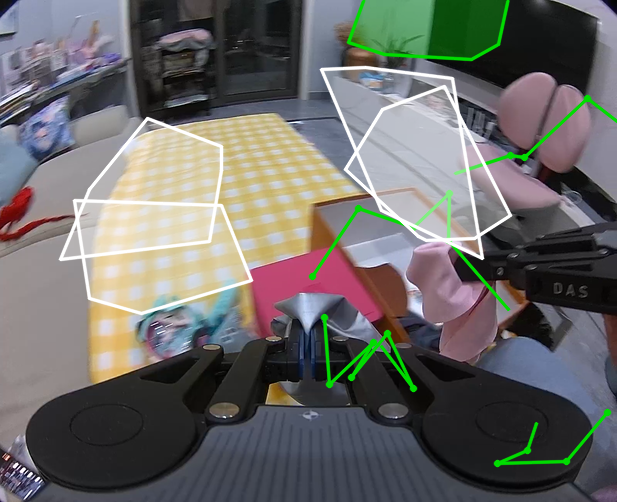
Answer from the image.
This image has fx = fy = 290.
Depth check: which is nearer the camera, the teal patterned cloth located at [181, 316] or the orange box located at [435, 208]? the teal patterned cloth
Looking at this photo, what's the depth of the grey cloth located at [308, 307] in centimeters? 14.3 cm
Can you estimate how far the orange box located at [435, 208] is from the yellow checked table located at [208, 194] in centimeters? 49.5 cm
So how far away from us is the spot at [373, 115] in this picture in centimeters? 214.0 cm
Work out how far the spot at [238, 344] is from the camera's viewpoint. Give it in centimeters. 33.5 cm
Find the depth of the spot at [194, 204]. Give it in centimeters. 60.4 cm
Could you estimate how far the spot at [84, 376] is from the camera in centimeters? 31.1 cm
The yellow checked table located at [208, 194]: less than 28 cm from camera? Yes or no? no
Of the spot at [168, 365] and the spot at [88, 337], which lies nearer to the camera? the spot at [168, 365]
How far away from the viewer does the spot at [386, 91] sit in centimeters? 198.0 cm
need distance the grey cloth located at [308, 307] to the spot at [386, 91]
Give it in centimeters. 236.6 cm
